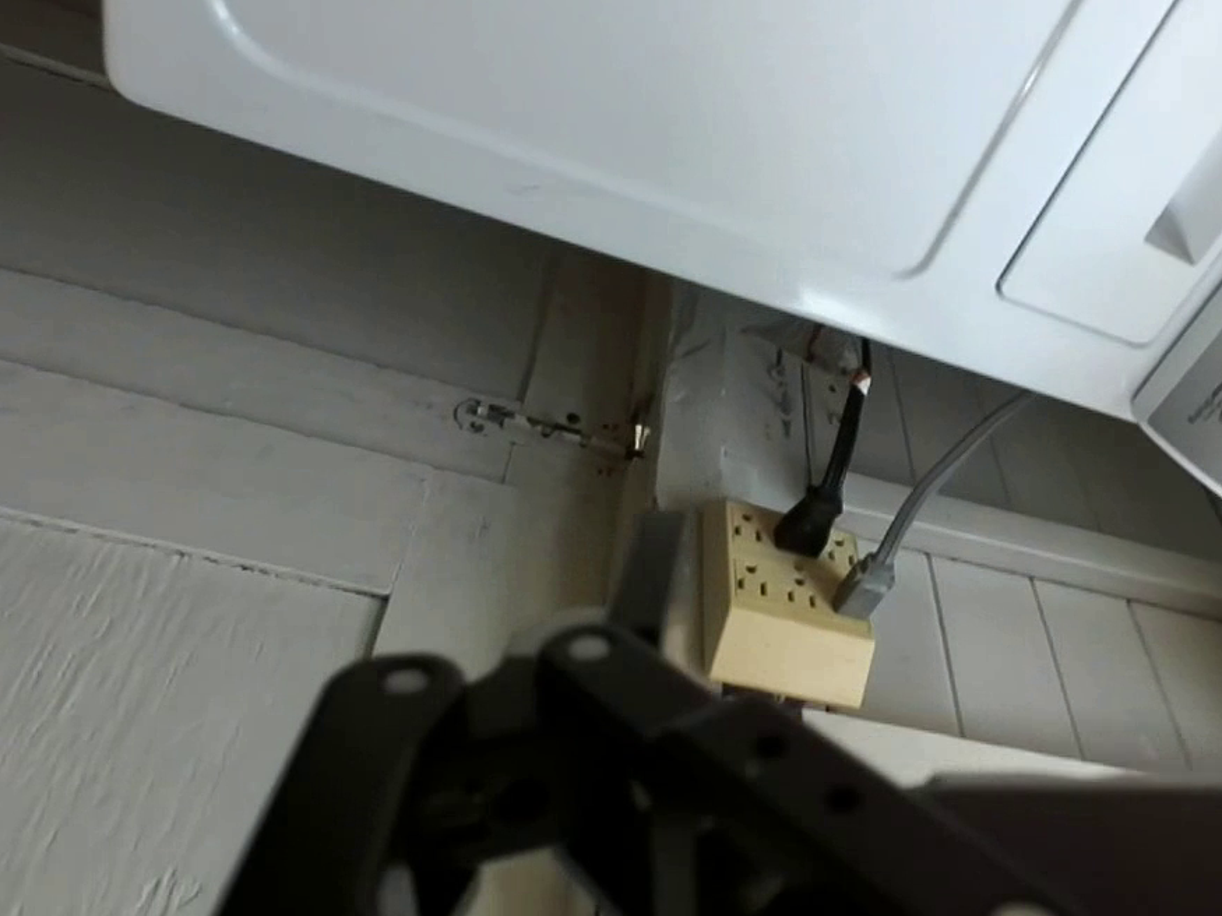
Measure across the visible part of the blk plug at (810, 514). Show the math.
Actual size: about 4.2 cm
Edge pixels: (793, 553), (824, 485)
Size in pixels = sqrt((824 - 793)^2 + (553 - 485)^2) = 75 px
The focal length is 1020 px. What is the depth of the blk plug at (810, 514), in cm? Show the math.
Distance = focal length * actual size / size in pixels = 1020 * 4.2 / 75 = 57.1 cm
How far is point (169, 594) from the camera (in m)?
0.507
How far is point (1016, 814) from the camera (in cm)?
9.1
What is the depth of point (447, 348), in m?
0.713
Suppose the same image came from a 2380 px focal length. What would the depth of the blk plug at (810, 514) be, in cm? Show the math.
Distance = focal length * actual size / size in pixels = 2380 * 4.2 / 75 = 133.3 cm
